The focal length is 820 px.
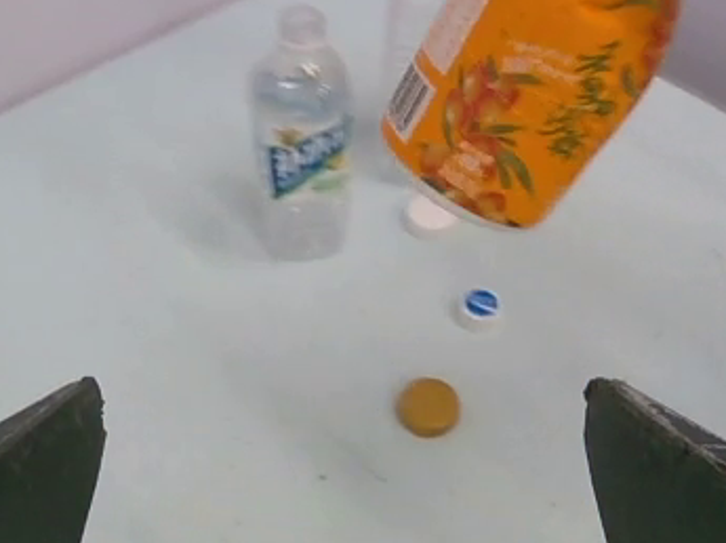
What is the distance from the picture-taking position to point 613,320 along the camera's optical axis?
23.97 inches

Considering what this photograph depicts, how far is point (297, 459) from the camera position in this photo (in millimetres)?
523

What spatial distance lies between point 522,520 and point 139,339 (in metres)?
0.29

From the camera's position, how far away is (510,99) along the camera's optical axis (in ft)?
0.75

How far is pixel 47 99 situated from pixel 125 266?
0.22m

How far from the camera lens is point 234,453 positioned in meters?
0.53

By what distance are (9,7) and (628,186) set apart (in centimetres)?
54.4

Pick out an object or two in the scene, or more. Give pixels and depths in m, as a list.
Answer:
- blue-labelled bottle (301, 135): 0.540 m

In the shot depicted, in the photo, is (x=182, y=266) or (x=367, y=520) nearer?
(x=367, y=520)

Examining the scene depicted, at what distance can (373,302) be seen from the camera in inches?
23.99

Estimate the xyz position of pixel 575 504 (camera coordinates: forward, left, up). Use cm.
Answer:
(51.3, -13.3, -14.6)

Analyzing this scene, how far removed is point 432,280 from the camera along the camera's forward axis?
0.63 metres

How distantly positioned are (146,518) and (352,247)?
0.849 ft

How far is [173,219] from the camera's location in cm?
65.7

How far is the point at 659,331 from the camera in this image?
604 mm

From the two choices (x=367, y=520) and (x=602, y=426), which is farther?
(x=367, y=520)

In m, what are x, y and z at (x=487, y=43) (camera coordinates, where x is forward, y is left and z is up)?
(0.227, -0.034, 0.062)

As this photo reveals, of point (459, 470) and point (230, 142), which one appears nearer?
point (459, 470)
